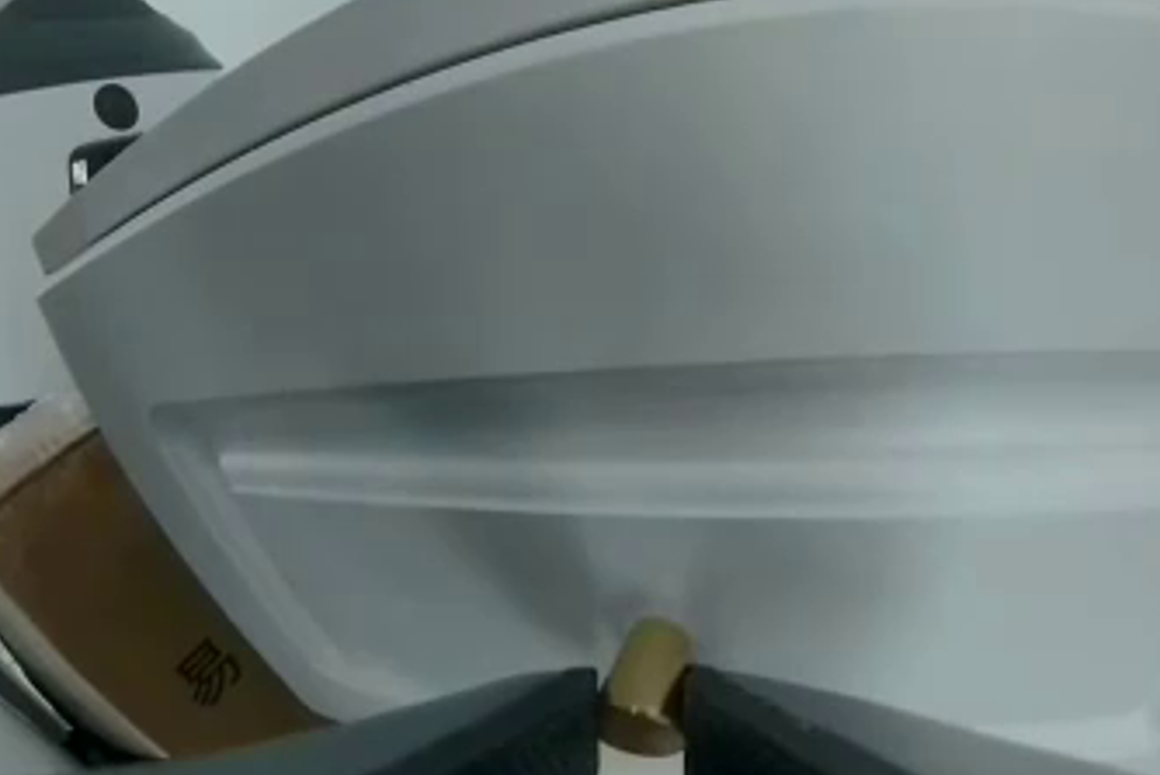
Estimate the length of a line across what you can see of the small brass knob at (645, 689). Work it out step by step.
Actual size ~ 2.5 cm
Opposite edges: (638, 751), (655, 620)
Size in pixels = sqrt((655 - 638)**2 + (751 - 620)**2) = 132 px
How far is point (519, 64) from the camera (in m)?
0.065
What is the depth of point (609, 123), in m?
0.066
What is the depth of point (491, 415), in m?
0.095
